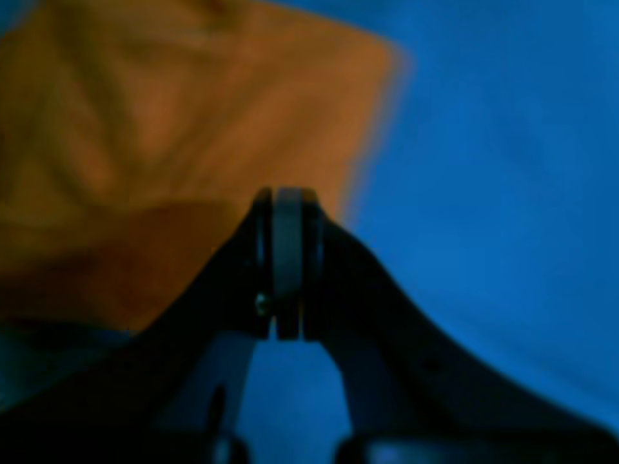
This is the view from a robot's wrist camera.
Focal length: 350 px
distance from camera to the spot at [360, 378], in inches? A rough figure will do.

3in

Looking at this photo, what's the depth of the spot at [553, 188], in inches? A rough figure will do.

8in

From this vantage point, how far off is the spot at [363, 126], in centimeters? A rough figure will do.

20cm

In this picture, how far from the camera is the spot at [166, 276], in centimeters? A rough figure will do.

19cm

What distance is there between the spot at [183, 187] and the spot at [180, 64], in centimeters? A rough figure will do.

7cm

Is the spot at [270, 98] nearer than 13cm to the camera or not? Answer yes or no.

No

